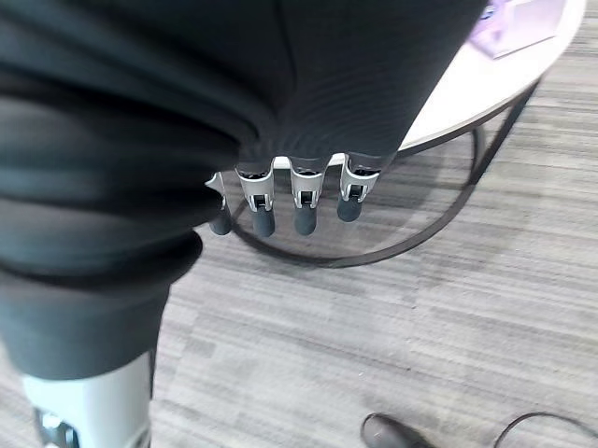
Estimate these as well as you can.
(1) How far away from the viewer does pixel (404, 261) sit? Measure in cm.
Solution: 62.7 cm
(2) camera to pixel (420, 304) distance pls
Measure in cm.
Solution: 59.0 cm
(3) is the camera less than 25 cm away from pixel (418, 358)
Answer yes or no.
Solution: No
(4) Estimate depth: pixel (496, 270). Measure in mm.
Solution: 582 mm
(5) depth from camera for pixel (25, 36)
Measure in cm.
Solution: 3.7 cm
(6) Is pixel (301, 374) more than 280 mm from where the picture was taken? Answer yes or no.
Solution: Yes
